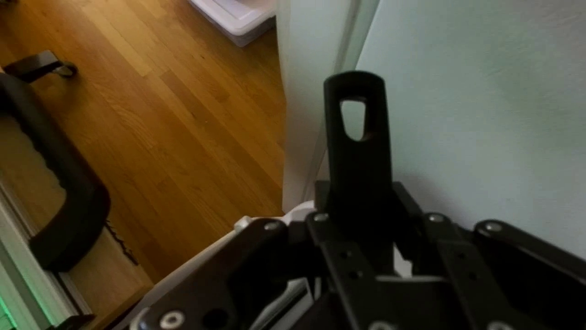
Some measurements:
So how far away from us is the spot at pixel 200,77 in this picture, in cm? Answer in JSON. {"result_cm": 145.9}
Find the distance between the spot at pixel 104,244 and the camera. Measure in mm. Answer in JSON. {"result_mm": 336}
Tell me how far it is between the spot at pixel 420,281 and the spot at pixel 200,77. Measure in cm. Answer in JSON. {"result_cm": 149.4}
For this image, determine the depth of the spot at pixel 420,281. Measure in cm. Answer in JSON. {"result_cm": 9.6}
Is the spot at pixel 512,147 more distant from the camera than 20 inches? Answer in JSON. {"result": false}
